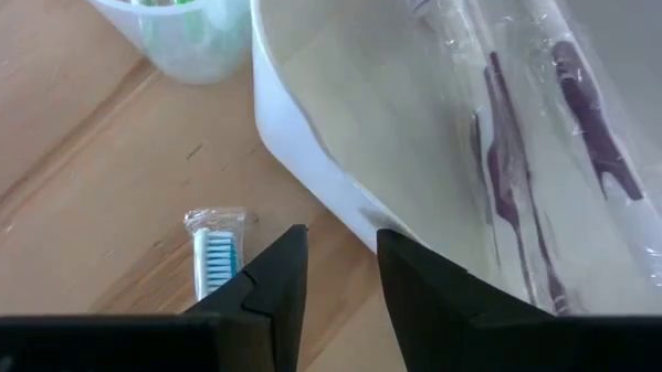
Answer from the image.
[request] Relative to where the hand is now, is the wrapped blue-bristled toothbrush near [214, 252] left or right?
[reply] left
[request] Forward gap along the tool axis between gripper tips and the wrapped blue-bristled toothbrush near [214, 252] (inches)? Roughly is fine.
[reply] 1
